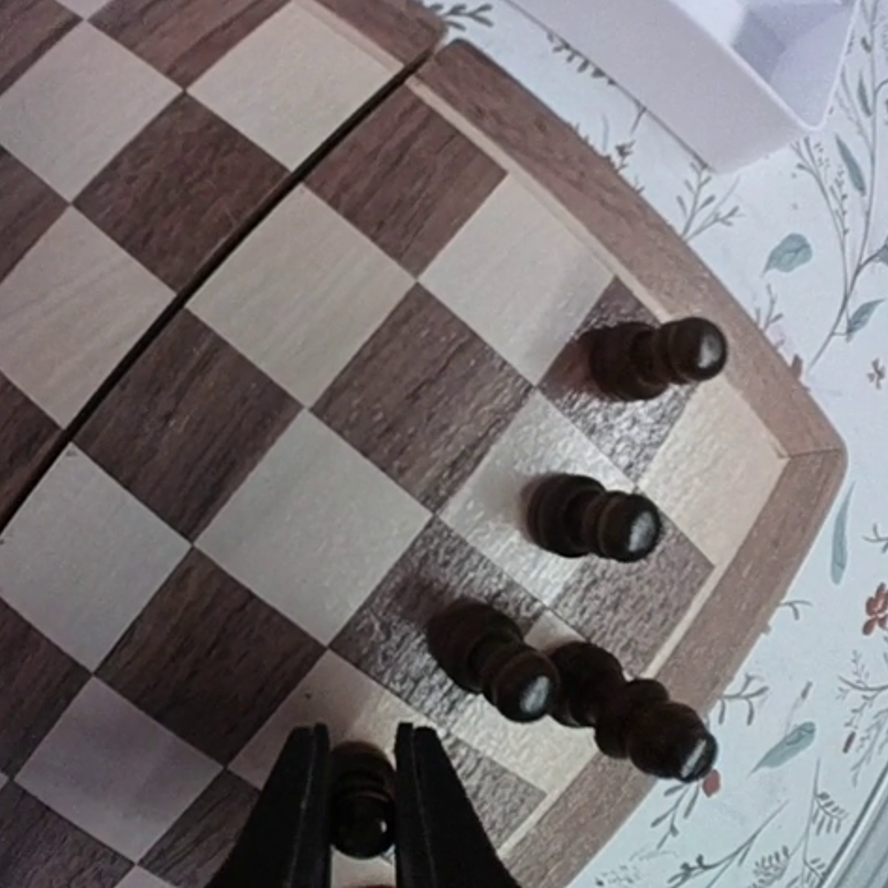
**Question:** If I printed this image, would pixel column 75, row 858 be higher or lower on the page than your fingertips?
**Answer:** lower

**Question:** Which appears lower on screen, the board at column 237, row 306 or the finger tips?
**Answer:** the finger tips

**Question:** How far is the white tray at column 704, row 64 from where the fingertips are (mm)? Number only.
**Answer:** 168

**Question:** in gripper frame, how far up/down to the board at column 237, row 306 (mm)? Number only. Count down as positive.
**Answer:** -60

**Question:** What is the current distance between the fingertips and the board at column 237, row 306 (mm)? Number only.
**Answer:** 77

